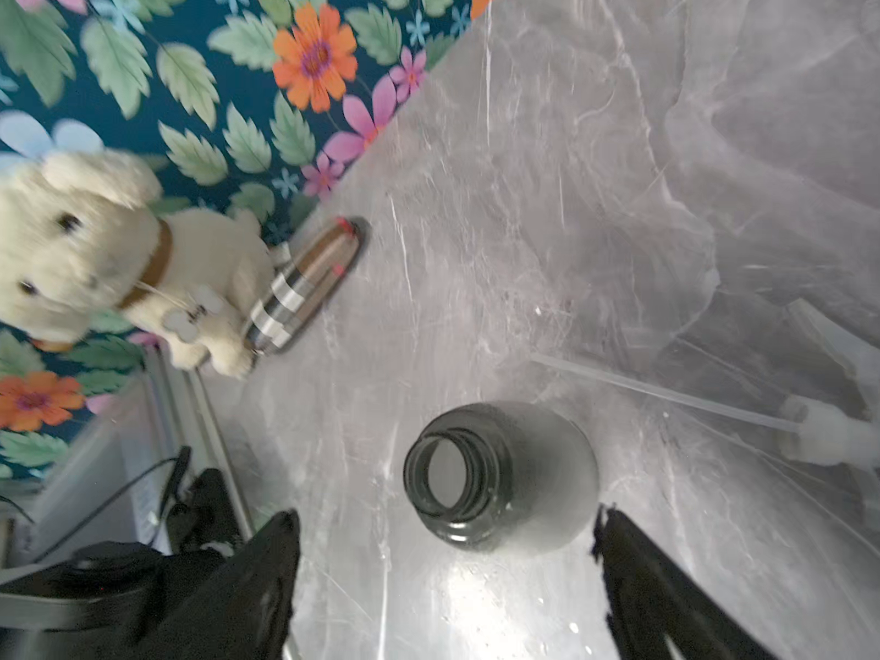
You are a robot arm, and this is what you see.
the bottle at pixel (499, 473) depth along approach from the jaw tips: 0.035 m.
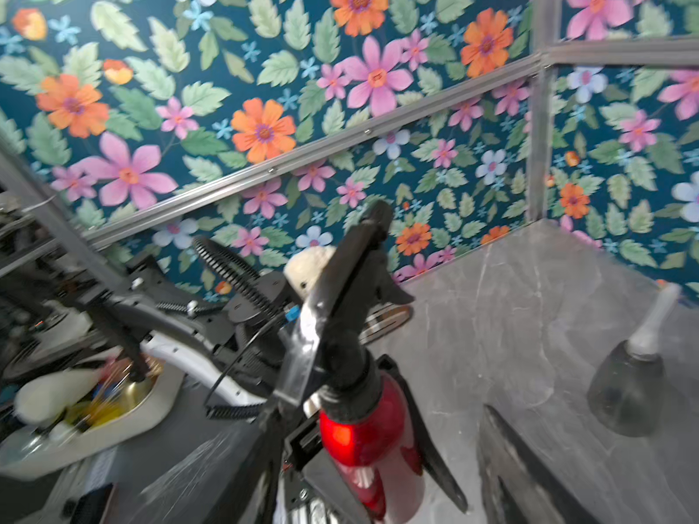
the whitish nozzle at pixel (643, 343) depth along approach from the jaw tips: 0.219 m.
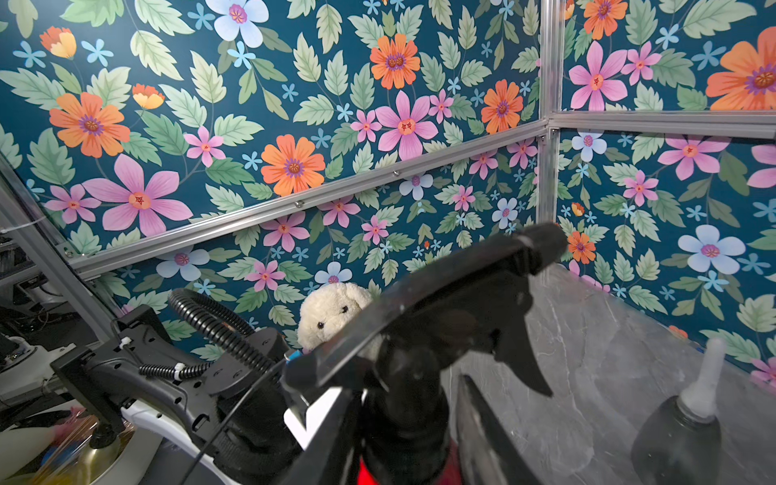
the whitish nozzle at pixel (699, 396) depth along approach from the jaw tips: 0.142 m.
